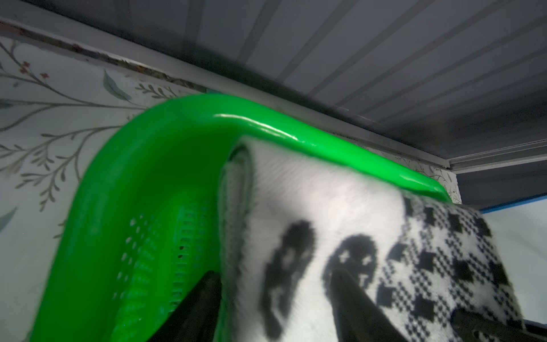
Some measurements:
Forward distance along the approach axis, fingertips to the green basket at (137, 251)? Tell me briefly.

Approximately 0.4 inches.

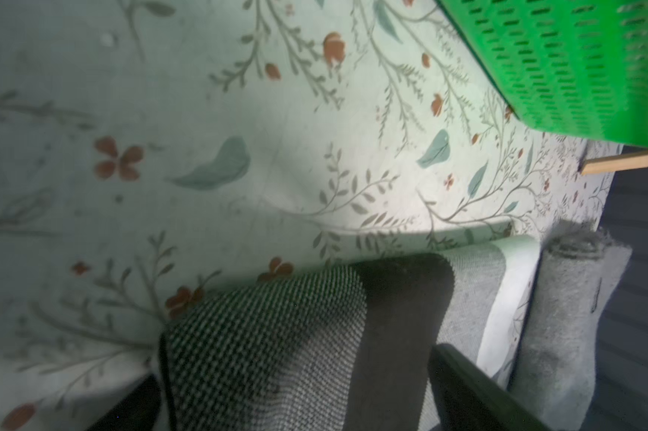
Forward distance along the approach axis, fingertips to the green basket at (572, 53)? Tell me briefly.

Approximately 2.8 inches.

